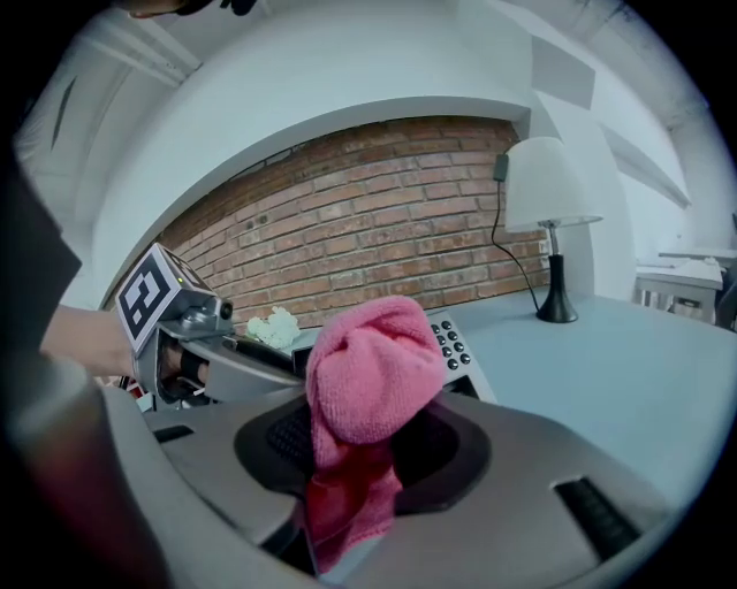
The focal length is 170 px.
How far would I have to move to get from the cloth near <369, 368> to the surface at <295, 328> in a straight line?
Around 48.2 centimeters.
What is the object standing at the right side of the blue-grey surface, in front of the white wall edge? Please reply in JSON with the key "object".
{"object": "table lamp"}
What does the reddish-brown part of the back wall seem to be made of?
Bricks and mortar
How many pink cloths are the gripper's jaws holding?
The gripper is holding one pink cloth.
